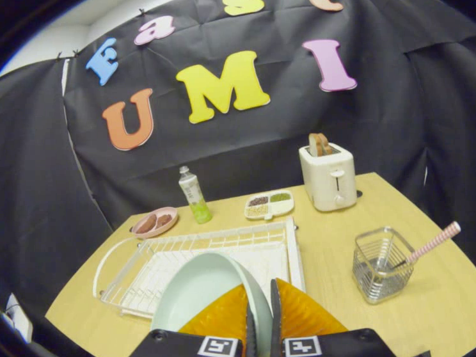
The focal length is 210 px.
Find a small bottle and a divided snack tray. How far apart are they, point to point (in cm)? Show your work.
Small bottle: at (193, 194), depth ≈ 63.7 cm
Divided snack tray: at (268, 205), depth ≈ 69.5 cm
Difference in the image plane ≈ 24.5 cm
Depth difference = 69.5 − 63.7 = 5.8 cm
Total distance = √(difference in the image plane² + depth difference²) = √(24.5² + 5.8²) = 25.2 cm
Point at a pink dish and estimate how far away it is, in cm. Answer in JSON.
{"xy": [154, 222], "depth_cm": 74.0}
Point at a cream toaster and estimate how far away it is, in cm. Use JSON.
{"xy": [327, 176], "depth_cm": 52.2}
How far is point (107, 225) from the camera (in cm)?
92.8
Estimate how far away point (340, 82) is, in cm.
67.6
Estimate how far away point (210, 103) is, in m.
0.73
